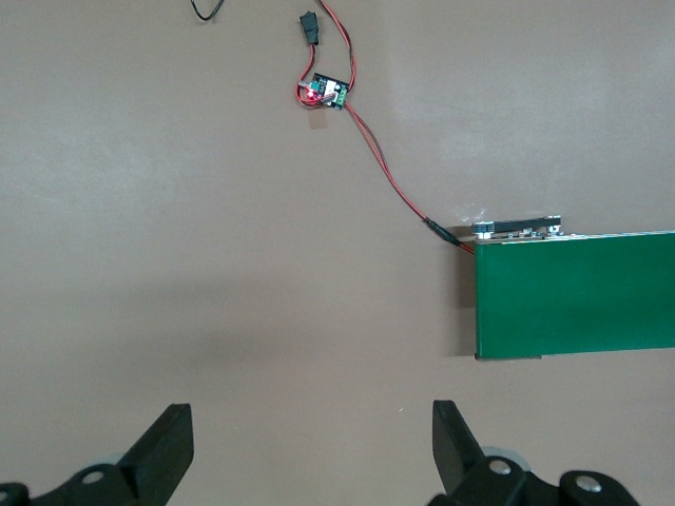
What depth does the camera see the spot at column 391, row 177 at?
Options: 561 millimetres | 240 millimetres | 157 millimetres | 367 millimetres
561 millimetres
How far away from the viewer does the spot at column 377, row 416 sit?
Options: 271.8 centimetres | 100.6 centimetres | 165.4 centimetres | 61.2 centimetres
61.2 centimetres
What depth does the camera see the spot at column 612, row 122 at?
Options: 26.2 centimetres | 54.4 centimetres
54.4 centimetres
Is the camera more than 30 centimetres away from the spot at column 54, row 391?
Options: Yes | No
Yes
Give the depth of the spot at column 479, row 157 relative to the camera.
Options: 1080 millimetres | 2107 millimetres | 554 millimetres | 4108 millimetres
554 millimetres
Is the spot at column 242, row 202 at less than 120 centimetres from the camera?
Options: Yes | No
Yes
